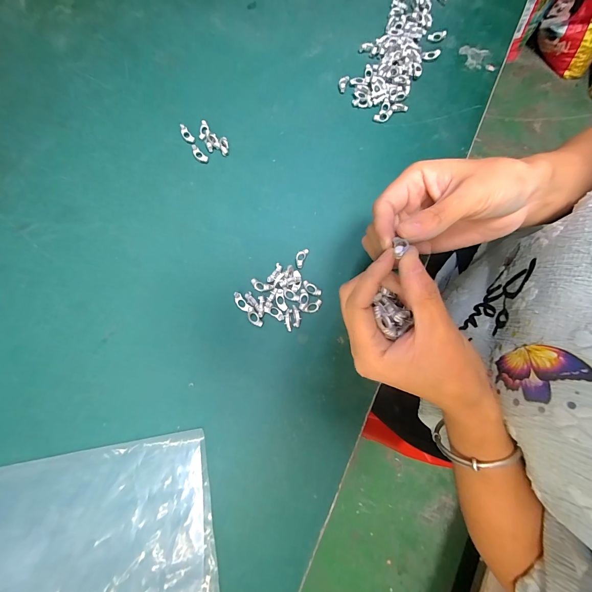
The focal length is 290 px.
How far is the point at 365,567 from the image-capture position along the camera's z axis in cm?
86.4

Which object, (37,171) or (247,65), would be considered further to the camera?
(247,65)

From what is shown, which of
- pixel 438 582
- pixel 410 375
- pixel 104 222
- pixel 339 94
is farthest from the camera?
pixel 438 582

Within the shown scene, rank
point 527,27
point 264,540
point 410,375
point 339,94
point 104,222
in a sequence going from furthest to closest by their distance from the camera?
point 527,27, point 339,94, point 104,222, point 264,540, point 410,375

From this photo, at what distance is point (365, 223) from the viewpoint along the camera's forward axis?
11.76 inches

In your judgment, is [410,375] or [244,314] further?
[244,314]

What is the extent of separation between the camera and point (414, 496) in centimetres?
91.5

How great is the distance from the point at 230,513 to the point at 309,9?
56.1cm

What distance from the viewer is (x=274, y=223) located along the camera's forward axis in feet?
0.996

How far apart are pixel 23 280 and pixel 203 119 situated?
24.6 centimetres

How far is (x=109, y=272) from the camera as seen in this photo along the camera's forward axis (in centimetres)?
28.9

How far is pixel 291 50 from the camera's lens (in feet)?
1.164

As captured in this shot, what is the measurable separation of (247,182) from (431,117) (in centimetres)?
22.1

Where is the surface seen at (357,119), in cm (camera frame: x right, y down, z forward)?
(6.9, -19.7, 32.9)

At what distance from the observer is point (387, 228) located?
183 mm

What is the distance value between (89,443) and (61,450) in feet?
0.075

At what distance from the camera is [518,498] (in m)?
0.223

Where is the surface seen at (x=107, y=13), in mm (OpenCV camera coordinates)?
(-231, -347, 361)

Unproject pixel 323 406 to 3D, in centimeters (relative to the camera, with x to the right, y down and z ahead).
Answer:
(2.5, 10.0, 26.6)

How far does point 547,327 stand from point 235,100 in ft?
1.221

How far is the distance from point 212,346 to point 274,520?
0.157m

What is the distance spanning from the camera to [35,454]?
248 mm

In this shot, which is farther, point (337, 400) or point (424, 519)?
point (424, 519)
